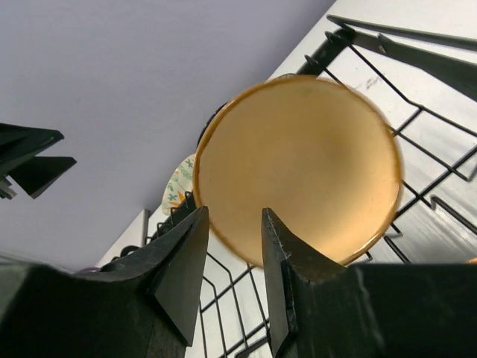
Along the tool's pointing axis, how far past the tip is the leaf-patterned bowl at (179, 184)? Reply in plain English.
272 mm in the pointing direction.

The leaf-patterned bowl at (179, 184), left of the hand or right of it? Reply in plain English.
Left, judging by the image.

